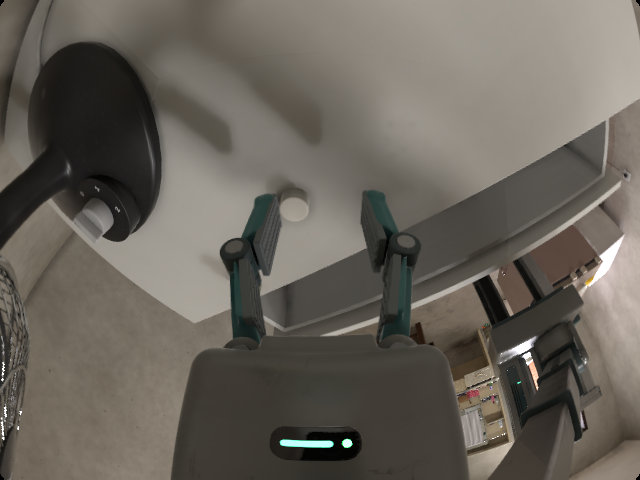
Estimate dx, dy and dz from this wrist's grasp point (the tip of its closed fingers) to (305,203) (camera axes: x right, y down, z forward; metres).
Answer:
(-0.011, -0.016, 0.038)

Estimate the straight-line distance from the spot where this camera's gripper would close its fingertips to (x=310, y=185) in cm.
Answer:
5.5

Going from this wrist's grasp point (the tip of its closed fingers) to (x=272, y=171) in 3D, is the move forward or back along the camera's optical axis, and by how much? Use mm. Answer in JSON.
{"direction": "forward", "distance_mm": 36}

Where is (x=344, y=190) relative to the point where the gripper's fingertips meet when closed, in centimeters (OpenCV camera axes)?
(1.9, -2.8, 4.7)

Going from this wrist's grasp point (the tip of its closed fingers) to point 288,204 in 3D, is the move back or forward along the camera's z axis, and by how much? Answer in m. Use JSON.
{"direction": "forward", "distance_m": 0.038}

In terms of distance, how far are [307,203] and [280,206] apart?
0.020m

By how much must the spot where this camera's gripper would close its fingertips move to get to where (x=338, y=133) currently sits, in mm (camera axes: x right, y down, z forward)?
(13, -62, 17)

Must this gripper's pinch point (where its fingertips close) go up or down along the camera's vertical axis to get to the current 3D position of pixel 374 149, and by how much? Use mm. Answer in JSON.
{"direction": "up", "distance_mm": 54}

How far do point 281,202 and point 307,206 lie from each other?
20 millimetres

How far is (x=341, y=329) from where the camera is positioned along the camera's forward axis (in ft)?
1.264

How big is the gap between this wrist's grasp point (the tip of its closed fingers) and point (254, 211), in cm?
3.7

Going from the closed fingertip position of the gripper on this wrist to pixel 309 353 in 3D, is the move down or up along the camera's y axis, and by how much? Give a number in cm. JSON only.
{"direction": "down", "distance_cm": 4.0}

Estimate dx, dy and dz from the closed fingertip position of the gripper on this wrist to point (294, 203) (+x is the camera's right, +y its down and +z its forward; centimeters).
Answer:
(-1.9, -1.6, 3.8)

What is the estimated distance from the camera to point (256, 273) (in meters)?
0.112

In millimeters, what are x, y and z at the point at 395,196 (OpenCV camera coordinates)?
(62, -36, 186)

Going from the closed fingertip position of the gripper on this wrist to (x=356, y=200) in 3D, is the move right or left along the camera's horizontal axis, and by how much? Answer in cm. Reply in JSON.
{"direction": "right", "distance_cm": 2.9}

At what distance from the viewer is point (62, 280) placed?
602mm

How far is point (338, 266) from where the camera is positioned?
47.2 cm

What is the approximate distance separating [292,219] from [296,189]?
0.076 feet

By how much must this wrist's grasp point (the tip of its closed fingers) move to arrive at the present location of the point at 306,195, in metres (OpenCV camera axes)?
(-0.011, -0.023, 0.045)
